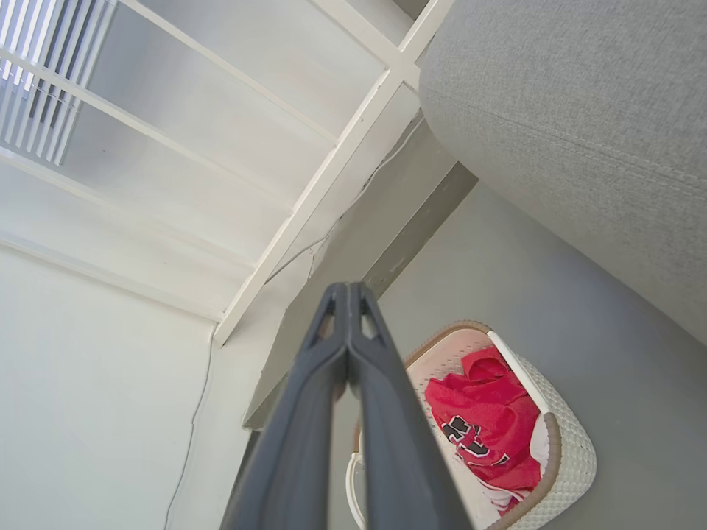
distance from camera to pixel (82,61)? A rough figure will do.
~67 cm
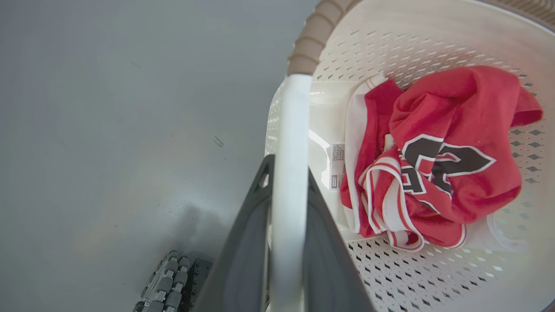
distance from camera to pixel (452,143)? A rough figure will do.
~16 cm
